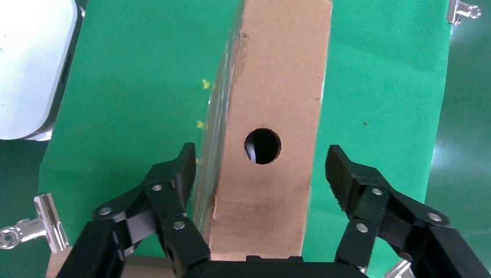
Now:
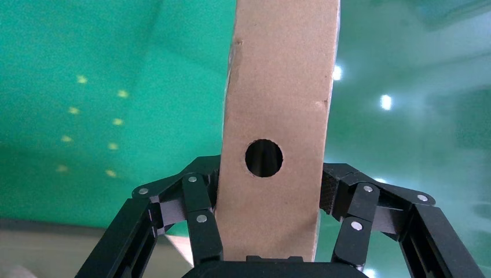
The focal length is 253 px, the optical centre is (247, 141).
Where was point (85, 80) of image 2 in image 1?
[206, 85]
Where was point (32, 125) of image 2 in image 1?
[157, 147]
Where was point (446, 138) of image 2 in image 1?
out of view
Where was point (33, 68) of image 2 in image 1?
[152, 79]
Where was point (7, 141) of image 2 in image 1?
[136, 168]
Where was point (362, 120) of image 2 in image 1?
out of view
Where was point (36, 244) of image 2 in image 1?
out of view
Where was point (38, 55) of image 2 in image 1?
[155, 62]
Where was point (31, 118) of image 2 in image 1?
[156, 139]
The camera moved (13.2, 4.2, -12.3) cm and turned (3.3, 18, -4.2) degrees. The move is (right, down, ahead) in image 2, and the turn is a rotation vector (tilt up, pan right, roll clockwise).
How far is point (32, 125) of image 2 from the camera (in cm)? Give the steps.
Match in image 1: (157, 147)
Lens distortion: small
With the camera's turn undone = (157, 147) rotated by (-3.3, -18, 4.2) degrees = (51, 153)
Disparity in y = 153 − 125 = 28 px
Pixels from centre = 153 − 141 = 12 px
Depth = (focal length × move down − pixels from centre × move ahead) ÷ disparity = (253 × 4.2 − 12 × (-12.3)) ÷ 28 = (1062.6 − (-147.6)) ÷ 28 = 1210.2 ÷ 28 = 43.2 cm
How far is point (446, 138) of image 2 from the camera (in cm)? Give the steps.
Match in image 1: out of view, so can't triangulate
Depth by eye ≈ 98.9 cm
